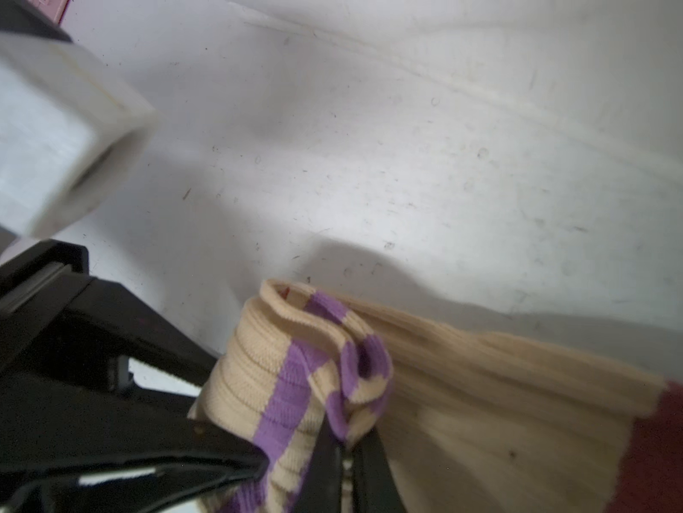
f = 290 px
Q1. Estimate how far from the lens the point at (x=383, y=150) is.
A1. 12cm

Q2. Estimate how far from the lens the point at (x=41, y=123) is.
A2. 5cm

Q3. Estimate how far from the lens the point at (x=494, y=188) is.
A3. 10cm

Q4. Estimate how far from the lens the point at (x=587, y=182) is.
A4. 9cm

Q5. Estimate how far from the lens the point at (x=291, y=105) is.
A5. 15cm

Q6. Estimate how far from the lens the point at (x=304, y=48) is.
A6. 15cm

